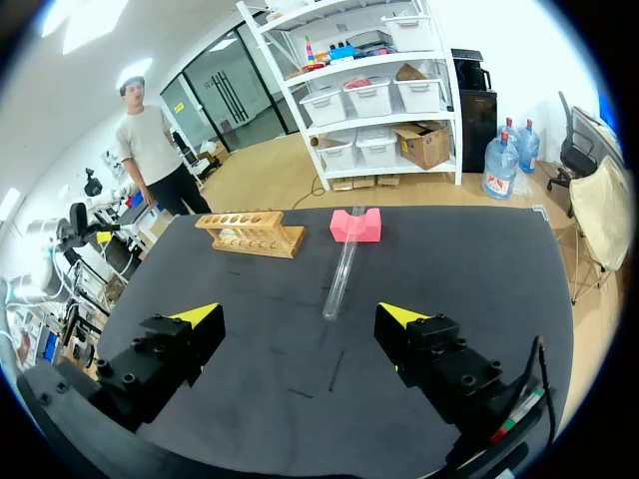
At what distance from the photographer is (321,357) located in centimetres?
24.2

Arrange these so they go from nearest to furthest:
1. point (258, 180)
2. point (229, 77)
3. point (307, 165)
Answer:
point (307, 165)
point (258, 180)
point (229, 77)

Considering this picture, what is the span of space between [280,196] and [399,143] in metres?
1.247

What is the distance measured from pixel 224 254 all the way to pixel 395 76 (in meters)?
1.548

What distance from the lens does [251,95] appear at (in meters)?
3.085

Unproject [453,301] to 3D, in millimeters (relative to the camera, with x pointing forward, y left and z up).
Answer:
(221, -197, -93)

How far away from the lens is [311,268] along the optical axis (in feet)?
1.159

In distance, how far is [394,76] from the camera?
1113 millimetres

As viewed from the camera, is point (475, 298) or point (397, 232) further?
point (397, 232)

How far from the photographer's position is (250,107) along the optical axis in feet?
10.812

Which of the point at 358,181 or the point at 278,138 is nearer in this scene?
the point at 358,181

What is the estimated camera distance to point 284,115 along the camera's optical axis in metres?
3.253

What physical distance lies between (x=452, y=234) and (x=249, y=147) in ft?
13.891

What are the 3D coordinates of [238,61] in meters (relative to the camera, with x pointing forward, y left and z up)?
(2.562, 1.155, 2.914)

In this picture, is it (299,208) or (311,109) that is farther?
(299,208)

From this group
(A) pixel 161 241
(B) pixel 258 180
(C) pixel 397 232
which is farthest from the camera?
(B) pixel 258 180

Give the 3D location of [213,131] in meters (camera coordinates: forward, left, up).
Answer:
(3.919, 2.033, 2.221)

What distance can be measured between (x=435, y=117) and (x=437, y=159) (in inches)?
13.45

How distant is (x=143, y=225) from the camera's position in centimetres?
141.1

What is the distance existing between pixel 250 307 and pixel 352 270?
18.5 centimetres

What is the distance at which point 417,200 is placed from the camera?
136.6 cm

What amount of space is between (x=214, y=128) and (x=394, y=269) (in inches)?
182.17

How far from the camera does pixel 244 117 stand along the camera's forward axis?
349.2cm
